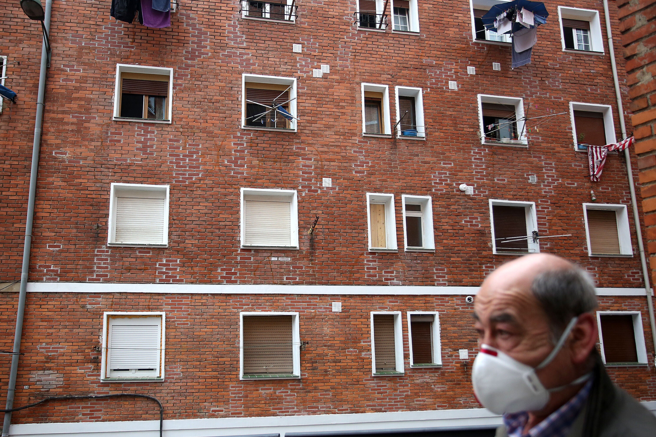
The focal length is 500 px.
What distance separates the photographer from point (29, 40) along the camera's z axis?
12709 millimetres

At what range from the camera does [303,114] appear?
1423cm

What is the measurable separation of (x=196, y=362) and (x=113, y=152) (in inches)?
228

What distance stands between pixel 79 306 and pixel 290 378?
17.8 ft

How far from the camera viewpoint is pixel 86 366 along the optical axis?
36.9ft

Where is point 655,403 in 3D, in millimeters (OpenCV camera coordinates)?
(9378, 5315, 14841)

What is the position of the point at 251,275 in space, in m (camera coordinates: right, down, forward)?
(-1.98, 1.48, 12.79)

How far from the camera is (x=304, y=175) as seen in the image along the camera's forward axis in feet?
45.3

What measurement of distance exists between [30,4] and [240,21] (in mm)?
5497

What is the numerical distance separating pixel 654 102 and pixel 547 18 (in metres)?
16.0

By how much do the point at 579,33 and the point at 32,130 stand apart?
683 inches

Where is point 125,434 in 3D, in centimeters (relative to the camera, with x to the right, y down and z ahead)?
(-467, 500, 1112)

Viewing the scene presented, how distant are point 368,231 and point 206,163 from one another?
474cm

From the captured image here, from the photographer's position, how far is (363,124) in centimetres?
1458

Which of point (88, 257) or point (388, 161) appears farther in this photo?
point (388, 161)

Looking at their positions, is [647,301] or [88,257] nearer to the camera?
[88,257]

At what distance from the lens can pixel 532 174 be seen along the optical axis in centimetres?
1556

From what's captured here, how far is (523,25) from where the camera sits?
599 inches

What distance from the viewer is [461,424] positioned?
45.1 feet

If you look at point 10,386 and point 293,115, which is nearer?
point 10,386

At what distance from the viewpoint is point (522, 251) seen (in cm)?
1513
